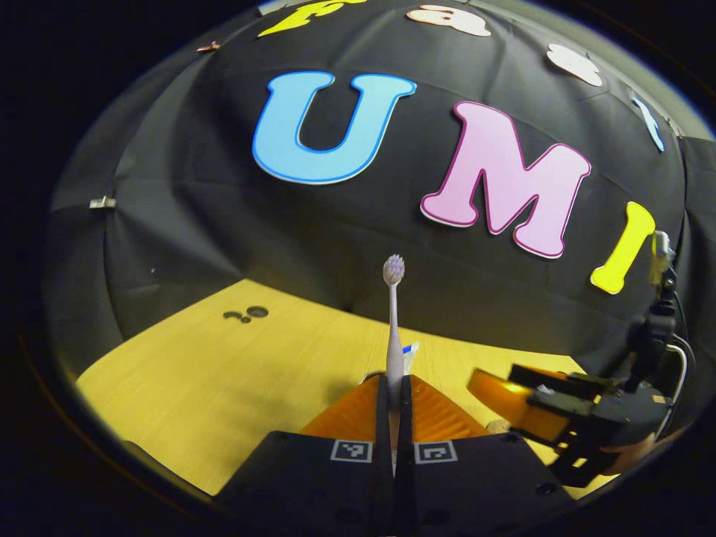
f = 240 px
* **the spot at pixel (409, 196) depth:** 17.2 in
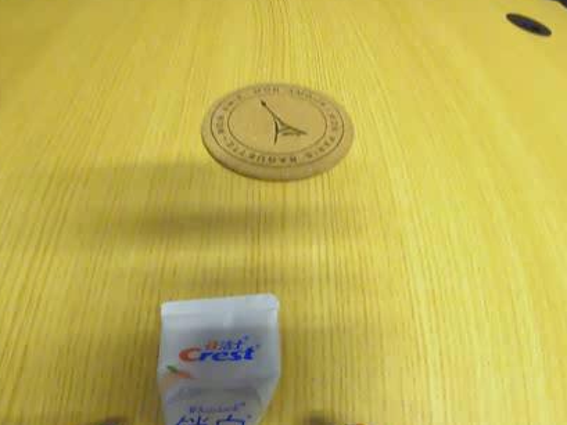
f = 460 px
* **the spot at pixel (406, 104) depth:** 12.0 in
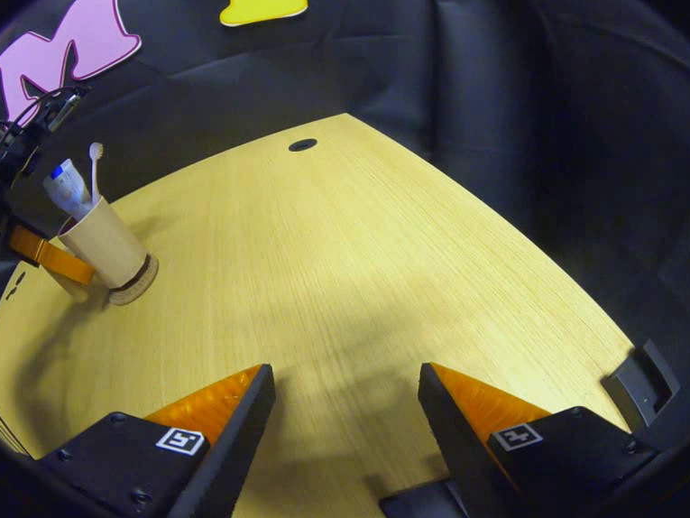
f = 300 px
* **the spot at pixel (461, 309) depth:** 8.4 in
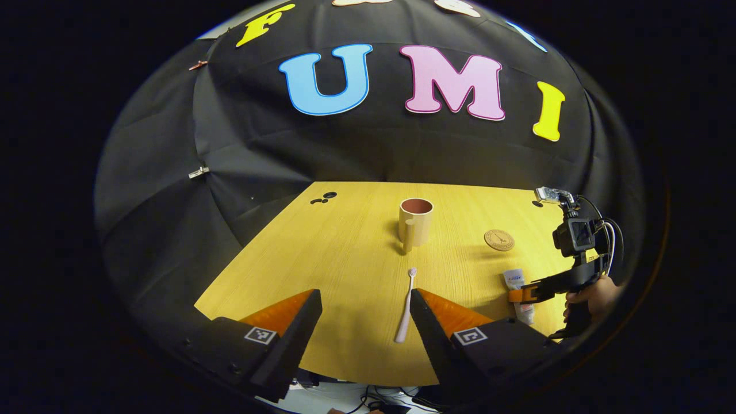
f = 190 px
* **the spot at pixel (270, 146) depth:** 25.2 in
